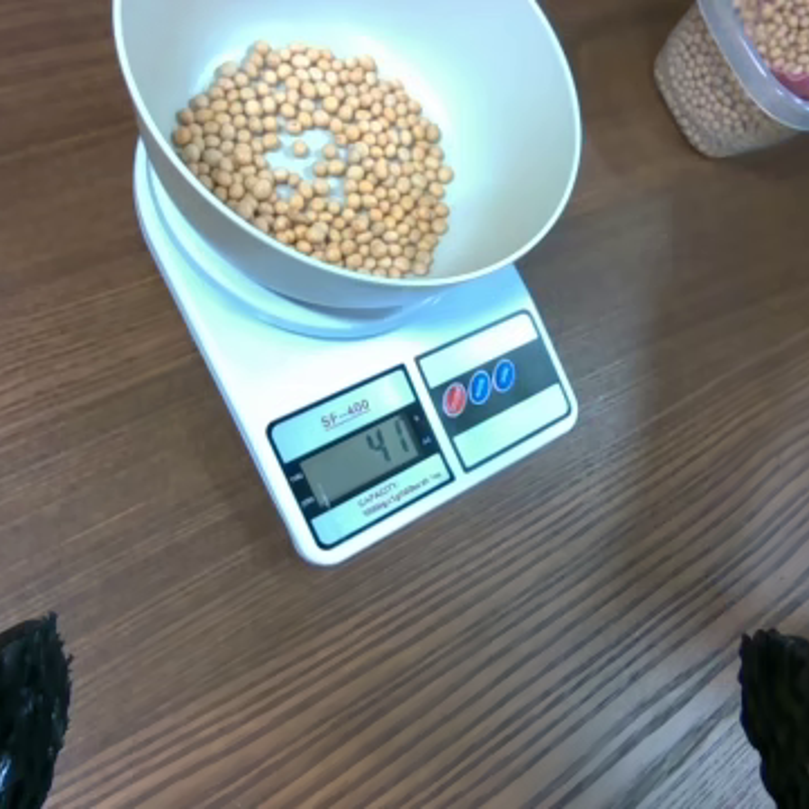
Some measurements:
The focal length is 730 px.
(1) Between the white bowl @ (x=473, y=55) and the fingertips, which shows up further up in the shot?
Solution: the white bowl @ (x=473, y=55)
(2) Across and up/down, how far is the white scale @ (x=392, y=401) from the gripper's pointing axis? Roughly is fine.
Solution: 0.01m to the left; 0.06m down
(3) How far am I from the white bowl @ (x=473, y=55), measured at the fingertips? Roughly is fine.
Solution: 0.28m
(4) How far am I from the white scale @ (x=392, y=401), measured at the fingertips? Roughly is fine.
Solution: 0.22m
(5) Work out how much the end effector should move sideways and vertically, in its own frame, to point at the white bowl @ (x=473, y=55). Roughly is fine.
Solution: 0.02m to the right; 0.07m up
